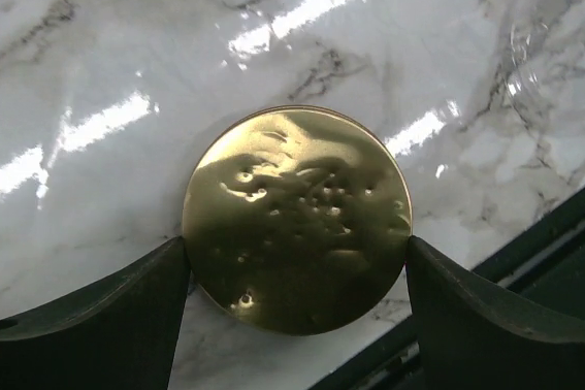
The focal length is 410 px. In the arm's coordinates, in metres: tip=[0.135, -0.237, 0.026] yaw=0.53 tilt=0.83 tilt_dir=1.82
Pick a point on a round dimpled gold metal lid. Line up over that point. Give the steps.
Round dimpled gold metal lid: pixel (298, 208)
Going straight down, the gripper lands at: (301, 248)
Offset right in the image ≈ -0.003 m
Offset up in the image ≈ 0.015 m
Image right, in the arm's axes = (cos(yaw), sin(yaw)) = (cos(0.53), sin(0.53)) = (0.863, 0.506)
Image up, in the arm's axes = (-sin(yaw), cos(yaw)) = (-0.506, 0.863)
Move = offset right × image right + offset up × image up = -0.003 × (0.863, 0.506) + 0.015 × (-0.506, 0.863) = (-0.010, 0.011) m
Target = tip + move = (0.135, -0.237) + (-0.010, 0.011) = (0.125, -0.226) m
Distance to move = √((-0.010)² + 0.011²) = 0.015 m
Lined up already (within 0.02 m)? 0.015 < 0.02, so yes
